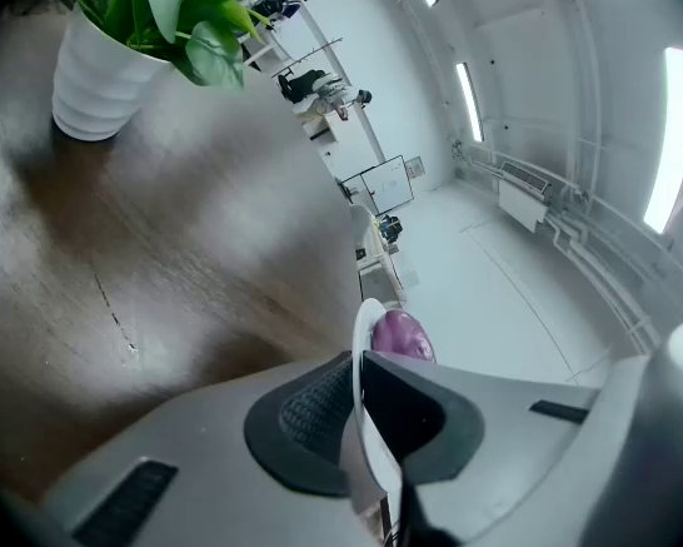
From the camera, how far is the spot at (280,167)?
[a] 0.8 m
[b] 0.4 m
b
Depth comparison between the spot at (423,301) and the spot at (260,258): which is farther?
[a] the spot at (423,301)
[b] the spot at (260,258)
a
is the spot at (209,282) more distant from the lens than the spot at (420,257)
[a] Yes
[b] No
b
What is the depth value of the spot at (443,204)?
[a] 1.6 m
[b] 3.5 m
b
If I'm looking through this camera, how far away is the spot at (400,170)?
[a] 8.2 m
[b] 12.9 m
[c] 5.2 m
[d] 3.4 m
d
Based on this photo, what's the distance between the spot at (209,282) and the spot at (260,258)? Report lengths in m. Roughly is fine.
0.1 m.
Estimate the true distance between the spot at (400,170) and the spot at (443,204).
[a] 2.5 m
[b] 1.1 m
b
